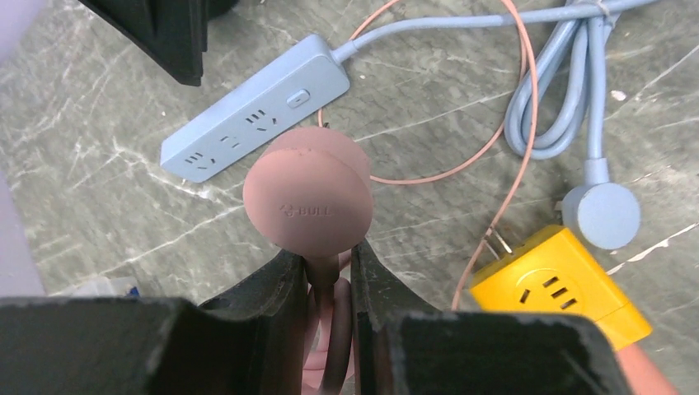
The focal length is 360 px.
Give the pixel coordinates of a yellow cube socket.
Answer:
(561, 284)

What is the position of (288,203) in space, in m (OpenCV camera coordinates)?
(-0.016, 0.001, 0.093)

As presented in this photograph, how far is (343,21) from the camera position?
0.958ft

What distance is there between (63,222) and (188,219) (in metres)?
0.200

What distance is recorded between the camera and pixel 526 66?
238mm

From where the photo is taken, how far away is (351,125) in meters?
0.285

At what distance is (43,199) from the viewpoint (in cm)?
43.9

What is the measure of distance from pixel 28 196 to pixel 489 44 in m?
0.558

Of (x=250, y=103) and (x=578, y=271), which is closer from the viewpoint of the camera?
(x=578, y=271)

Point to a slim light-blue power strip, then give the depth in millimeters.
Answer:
(247, 124), 282 millimeters

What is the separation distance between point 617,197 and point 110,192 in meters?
0.457

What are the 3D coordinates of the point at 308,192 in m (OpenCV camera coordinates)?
(-0.010, -0.002, 0.090)

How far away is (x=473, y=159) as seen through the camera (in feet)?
0.808

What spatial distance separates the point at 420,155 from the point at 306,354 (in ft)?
0.591

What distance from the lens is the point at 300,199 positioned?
0.301 ft

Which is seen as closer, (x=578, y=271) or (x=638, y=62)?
(x=578, y=271)

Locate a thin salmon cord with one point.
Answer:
(534,104)

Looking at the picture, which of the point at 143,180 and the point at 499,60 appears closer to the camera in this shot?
the point at 499,60

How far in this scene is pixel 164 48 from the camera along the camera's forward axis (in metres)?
0.198

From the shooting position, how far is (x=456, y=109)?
0.835 ft
